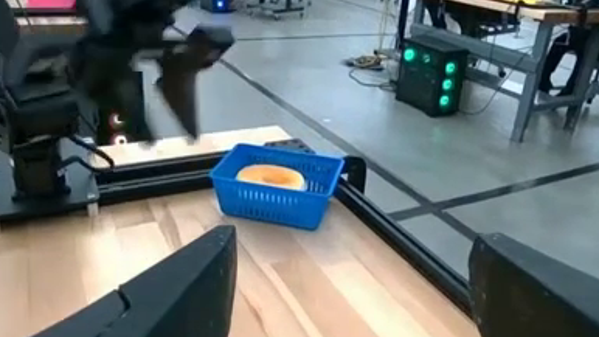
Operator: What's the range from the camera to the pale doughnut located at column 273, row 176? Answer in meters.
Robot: around 0.68 m
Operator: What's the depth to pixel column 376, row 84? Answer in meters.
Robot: around 4.22 m
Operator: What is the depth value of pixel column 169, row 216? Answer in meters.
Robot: around 0.64 m
